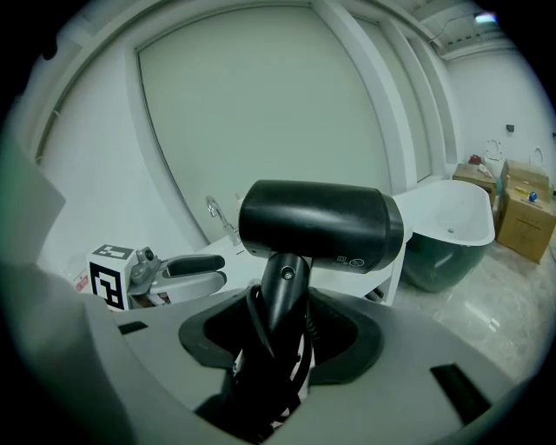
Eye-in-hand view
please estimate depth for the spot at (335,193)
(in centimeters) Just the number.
9.6
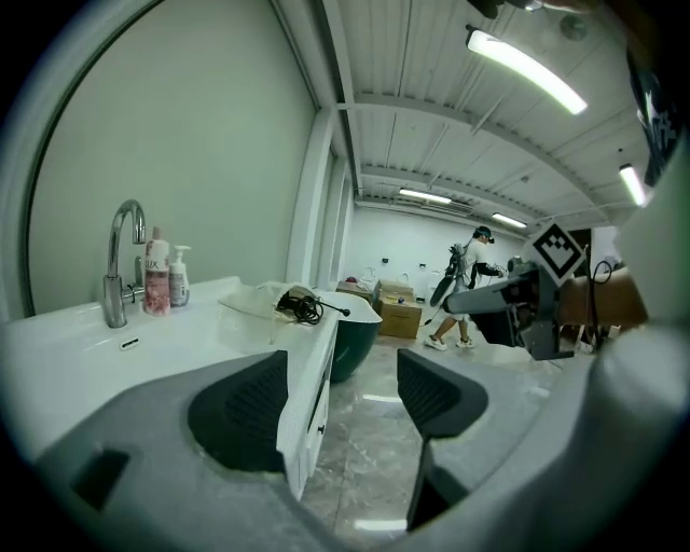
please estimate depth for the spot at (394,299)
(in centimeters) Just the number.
229.3
